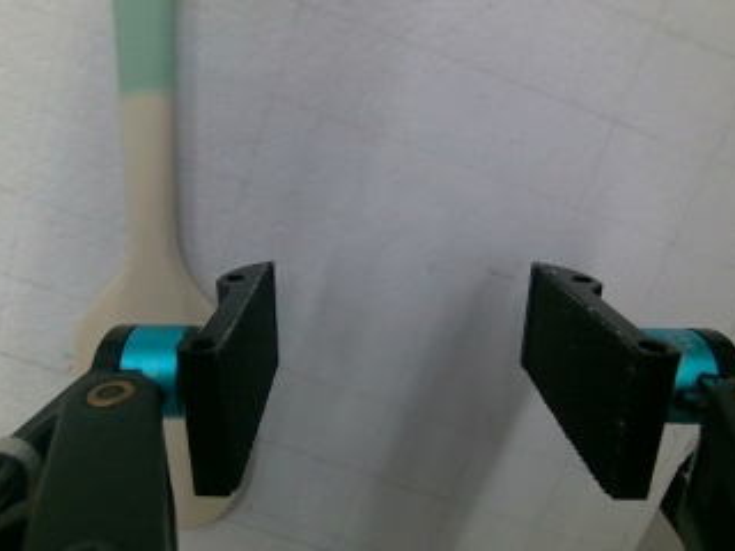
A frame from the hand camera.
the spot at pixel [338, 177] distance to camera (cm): 11.1
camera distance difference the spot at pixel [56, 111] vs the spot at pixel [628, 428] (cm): 3.7
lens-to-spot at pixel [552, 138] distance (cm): 11.0
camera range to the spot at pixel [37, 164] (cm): 10.9
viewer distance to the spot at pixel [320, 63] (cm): 10.6
